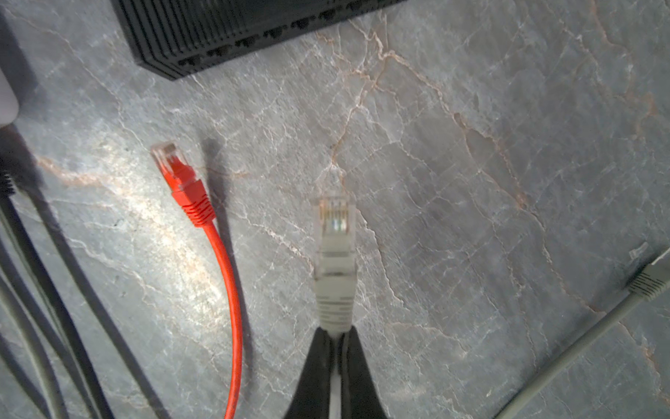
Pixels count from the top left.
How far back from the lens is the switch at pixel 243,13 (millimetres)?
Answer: 108
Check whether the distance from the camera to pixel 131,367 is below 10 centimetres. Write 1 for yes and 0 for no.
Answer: 0
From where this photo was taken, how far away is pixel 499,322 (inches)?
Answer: 7.0
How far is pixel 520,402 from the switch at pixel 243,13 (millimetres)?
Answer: 287
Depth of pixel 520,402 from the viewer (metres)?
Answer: 0.187
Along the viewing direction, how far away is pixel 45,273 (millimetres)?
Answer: 135
